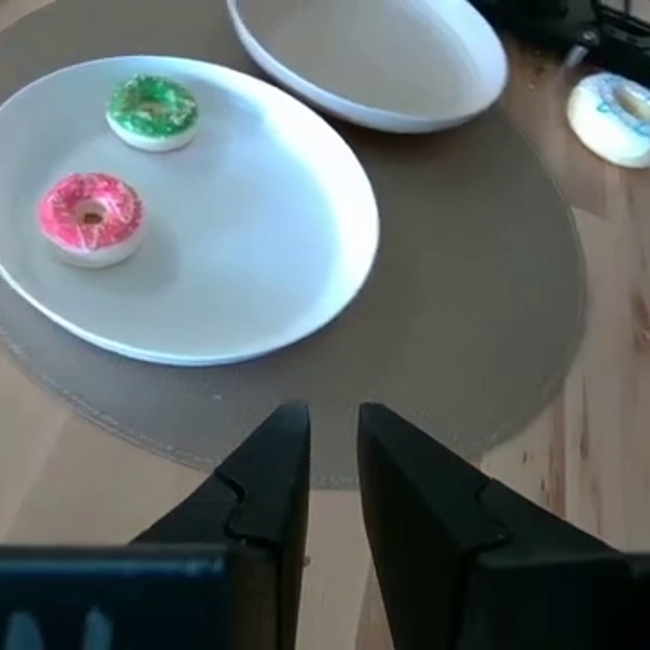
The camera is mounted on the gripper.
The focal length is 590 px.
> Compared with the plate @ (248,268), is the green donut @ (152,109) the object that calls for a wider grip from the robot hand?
No.
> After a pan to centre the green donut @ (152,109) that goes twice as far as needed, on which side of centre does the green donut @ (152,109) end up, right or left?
Right.
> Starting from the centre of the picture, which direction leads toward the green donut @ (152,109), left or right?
Left.
